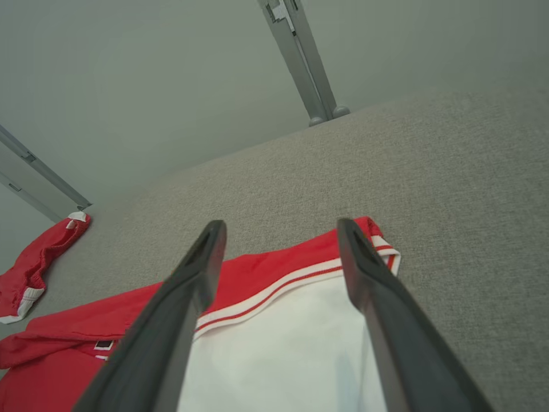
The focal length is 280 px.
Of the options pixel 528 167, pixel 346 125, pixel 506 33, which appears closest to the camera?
pixel 528 167

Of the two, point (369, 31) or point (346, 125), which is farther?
point (369, 31)

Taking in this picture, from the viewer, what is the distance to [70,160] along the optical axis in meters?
0.869

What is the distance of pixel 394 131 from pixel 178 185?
0.320 m

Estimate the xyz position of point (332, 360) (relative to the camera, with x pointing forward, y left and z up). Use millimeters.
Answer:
(161, -33, -89)

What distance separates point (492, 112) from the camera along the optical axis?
25.2cm

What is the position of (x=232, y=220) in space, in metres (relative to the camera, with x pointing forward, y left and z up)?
(0.303, 0.045, -0.015)

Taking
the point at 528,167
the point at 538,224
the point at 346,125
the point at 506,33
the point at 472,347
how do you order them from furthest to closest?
1. the point at 506,33
2. the point at 346,125
3. the point at 528,167
4. the point at 538,224
5. the point at 472,347

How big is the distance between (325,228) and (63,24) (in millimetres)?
745

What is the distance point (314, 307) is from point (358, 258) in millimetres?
108

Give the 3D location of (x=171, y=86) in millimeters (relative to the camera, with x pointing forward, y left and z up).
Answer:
(660, 243, 284)

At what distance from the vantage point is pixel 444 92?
30.8 cm

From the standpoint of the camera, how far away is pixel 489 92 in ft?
0.900

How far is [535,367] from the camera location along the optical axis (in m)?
0.129

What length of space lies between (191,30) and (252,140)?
10.93 inches

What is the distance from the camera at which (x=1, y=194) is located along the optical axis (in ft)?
2.607

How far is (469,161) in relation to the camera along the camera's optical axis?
22.3 centimetres

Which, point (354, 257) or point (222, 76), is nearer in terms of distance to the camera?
point (354, 257)

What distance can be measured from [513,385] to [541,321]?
0.036 metres

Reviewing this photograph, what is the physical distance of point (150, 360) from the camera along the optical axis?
0.198 feet

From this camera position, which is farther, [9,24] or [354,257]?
[9,24]

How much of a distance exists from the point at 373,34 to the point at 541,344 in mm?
563

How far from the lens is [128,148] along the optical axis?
0.807m
